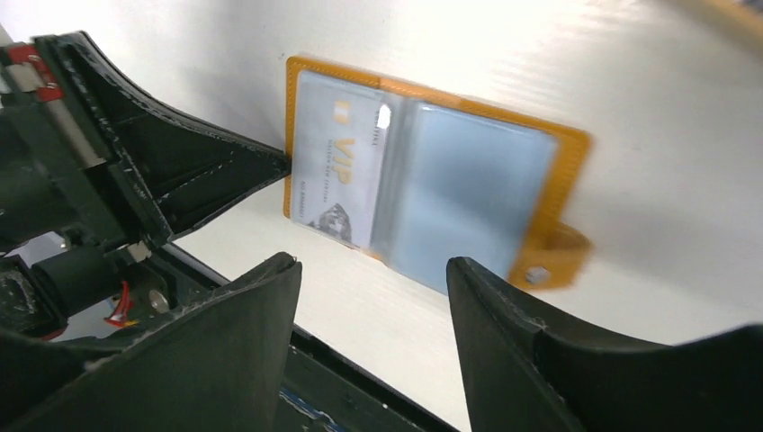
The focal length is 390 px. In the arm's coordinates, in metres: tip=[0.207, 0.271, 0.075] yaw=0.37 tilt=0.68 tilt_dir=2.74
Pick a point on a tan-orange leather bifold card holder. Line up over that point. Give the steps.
Tan-orange leather bifold card holder: at (433, 179)
Spot straight below the gripper: (439, 204)
Error right in the picture: about -0.005 m
Error up in the picture: about 0.013 m
Picture right, in the arm's axes = (cos(yaw), sin(yaw)) = (cos(0.37), sin(0.37)) = (0.932, 0.362)
Picture up, in the arm's axes = (-sin(yaw), cos(yaw)) = (-0.362, 0.932)
Move = error right * picture right + error up * picture up = -0.005 * (0.932, 0.362) + 0.013 * (-0.362, 0.932) = (-0.009, 0.010) m
Target = tip + move = (0.207, 0.271) + (-0.009, 0.010) = (0.198, 0.281) m
Distance to move = sqrt((-0.009)^2 + 0.010^2) = 0.013 m
Lined up already (within 0.02 m)? 0.013 < 0.02, so yes
